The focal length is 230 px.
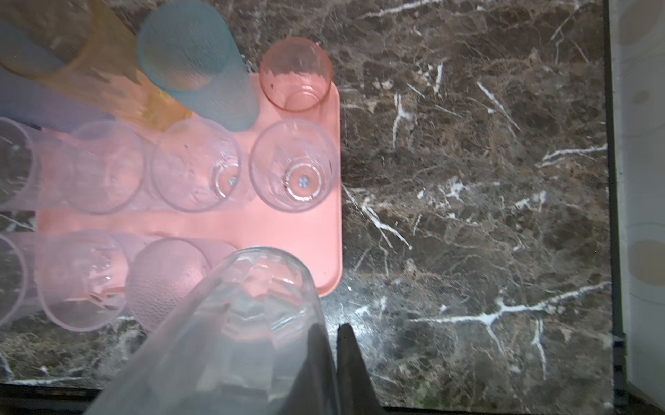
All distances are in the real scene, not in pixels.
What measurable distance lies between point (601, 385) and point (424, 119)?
389mm

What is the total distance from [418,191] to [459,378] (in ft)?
0.745

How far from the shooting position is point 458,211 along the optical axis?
1.008ft

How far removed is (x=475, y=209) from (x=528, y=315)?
0.144 metres

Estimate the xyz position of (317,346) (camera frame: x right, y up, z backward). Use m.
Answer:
(-0.005, -0.045, -0.079)

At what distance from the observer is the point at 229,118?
0.260m

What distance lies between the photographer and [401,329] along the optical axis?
0.296 meters

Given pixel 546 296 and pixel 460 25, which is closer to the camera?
pixel 546 296

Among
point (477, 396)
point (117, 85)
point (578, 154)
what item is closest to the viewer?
point (117, 85)

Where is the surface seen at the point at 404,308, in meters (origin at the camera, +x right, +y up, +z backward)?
(0.091, -0.123, -0.298)

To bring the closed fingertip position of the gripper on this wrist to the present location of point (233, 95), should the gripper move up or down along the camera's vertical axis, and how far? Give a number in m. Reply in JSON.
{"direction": "up", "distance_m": 0.152}

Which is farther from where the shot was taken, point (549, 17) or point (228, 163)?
point (549, 17)

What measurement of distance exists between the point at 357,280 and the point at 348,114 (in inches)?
8.13

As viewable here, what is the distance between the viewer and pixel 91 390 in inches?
11.32

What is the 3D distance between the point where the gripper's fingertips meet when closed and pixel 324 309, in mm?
216

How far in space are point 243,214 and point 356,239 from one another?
149 mm

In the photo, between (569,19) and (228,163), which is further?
(569,19)

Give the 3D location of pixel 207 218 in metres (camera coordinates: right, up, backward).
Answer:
(-0.160, -0.015, -0.300)

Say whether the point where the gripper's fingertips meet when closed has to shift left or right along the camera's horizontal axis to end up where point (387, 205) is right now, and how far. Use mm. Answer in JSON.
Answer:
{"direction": "right", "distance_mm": 73}

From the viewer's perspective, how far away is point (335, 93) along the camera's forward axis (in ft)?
0.999

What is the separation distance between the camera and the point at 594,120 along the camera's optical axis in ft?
1.043

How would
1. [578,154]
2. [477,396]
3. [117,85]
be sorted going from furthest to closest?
[578,154] > [477,396] > [117,85]

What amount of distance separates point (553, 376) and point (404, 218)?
0.265 meters

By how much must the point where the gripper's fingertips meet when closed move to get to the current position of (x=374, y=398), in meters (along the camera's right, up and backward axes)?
(0.012, 0.003, 0.034)

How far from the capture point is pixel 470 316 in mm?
298

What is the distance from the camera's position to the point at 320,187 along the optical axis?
0.303 m

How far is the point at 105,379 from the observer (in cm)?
28.9
